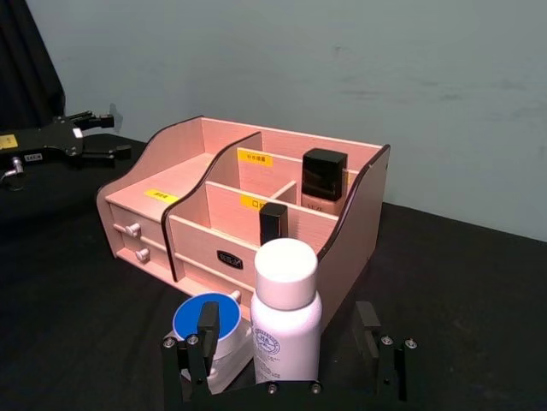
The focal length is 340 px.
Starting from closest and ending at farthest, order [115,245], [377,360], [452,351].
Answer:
1. [377,360]
2. [452,351]
3. [115,245]

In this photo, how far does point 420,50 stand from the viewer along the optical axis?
1.407ft

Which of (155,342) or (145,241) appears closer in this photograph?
(155,342)

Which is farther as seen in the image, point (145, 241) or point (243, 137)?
point (243, 137)

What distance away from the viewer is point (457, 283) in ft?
1.205

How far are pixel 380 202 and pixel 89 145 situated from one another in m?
0.738

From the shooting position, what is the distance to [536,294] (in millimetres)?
352

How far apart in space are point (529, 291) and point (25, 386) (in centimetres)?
48.8

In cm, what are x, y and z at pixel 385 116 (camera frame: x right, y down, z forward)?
(16.6, -13.1, 48.9)

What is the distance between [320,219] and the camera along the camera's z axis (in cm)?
30.3

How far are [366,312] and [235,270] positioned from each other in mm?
177

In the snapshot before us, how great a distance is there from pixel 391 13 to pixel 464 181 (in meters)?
0.245

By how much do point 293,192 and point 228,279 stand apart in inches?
4.74

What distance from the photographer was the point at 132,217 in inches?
14.92

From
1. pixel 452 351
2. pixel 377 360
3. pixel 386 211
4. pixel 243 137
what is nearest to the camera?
pixel 377 360

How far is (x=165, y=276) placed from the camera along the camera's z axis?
1.264 ft

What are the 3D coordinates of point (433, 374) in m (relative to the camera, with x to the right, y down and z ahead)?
(0.135, 0.140, 0.277)

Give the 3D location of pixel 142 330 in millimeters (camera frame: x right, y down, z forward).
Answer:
(-125, 120, 324)

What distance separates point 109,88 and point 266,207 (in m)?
0.729

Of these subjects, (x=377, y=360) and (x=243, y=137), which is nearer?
(x=377, y=360)

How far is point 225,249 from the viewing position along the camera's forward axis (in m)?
0.308

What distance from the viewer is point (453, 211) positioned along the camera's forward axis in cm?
49.2

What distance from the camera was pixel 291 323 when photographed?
0.596 ft
